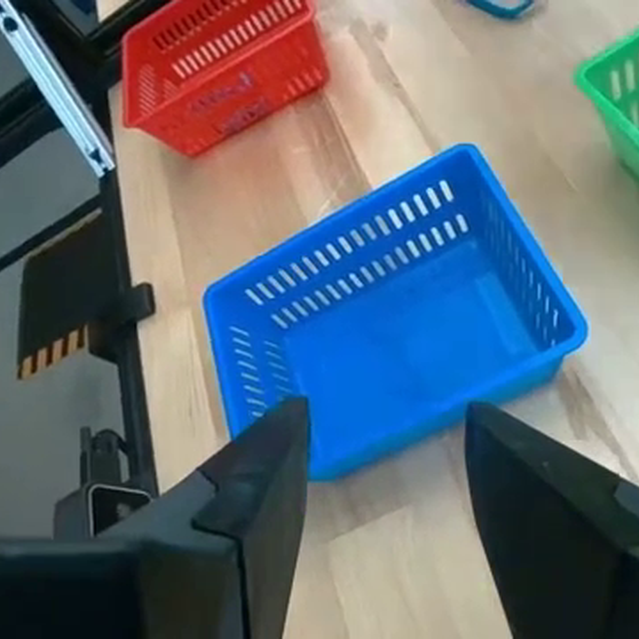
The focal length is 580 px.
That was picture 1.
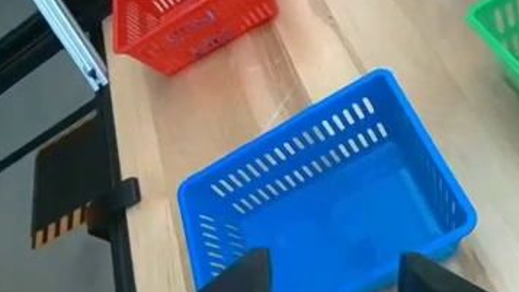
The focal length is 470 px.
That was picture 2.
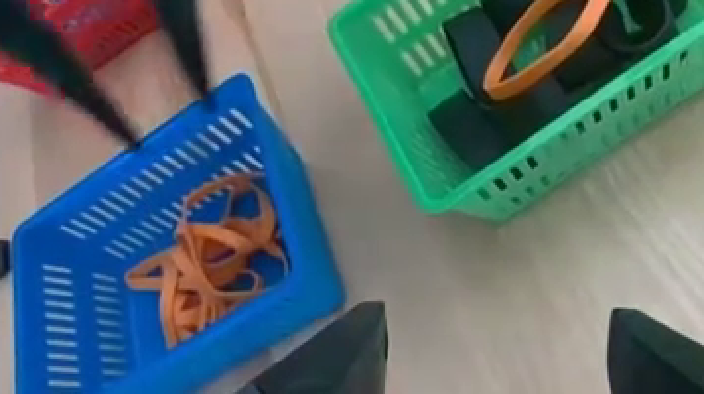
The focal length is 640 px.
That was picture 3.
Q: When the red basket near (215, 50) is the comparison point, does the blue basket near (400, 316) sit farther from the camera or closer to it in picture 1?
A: closer
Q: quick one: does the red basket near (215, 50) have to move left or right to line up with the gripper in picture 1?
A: right
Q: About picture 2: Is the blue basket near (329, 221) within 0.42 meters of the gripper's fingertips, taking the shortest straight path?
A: yes
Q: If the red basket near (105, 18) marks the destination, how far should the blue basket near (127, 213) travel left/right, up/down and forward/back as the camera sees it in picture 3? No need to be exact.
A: left by 0.05 meters, up by 0.12 meters, forward by 0.07 meters
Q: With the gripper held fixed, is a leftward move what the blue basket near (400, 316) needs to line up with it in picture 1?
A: yes
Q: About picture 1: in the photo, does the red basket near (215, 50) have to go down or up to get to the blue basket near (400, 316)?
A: down
